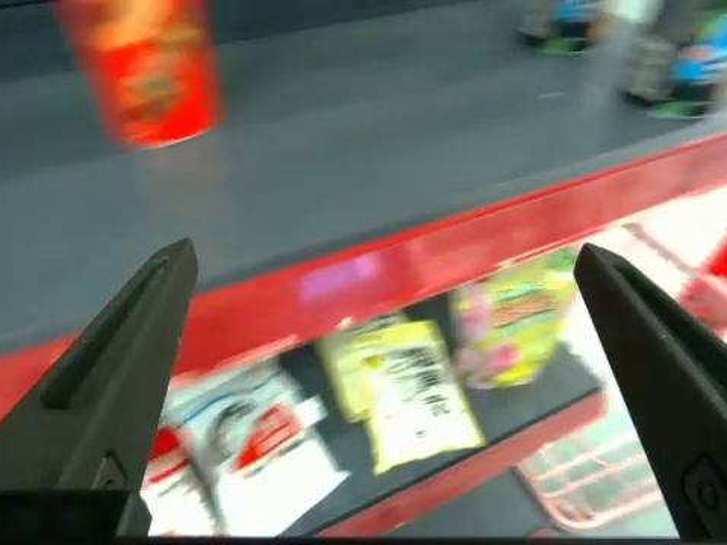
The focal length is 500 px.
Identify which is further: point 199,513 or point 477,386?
point 477,386

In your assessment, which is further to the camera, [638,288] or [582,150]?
[582,150]

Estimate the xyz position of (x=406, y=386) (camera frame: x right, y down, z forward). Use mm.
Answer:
(55, 149, 639)

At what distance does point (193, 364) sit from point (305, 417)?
0.388 meters

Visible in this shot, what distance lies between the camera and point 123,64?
0.286 m

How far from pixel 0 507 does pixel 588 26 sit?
0.486m

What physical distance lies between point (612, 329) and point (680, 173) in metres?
0.287

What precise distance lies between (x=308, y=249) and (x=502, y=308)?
399 millimetres

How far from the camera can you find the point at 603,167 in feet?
1.013

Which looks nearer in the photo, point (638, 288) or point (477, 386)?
point (638, 288)

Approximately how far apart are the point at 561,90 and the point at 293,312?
278 mm

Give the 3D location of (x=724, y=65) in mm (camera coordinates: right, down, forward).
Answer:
(236, -135, 329)

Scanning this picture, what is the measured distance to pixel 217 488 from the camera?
541 mm

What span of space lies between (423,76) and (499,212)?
17.0cm

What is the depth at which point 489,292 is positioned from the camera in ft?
1.913

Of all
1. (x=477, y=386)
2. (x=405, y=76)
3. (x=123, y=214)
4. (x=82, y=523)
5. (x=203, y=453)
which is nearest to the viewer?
(x=82, y=523)

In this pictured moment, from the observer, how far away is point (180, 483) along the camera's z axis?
0.530 metres

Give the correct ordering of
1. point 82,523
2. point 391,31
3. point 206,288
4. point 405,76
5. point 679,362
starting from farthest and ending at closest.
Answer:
point 391,31 → point 405,76 → point 206,288 → point 679,362 → point 82,523

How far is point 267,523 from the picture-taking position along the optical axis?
1.749ft

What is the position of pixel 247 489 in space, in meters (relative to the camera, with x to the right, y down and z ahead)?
(-0.129, 0.242, 0.541)

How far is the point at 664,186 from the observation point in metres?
0.337

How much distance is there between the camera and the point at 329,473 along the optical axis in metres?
0.570

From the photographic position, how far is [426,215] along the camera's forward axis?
10.58 inches
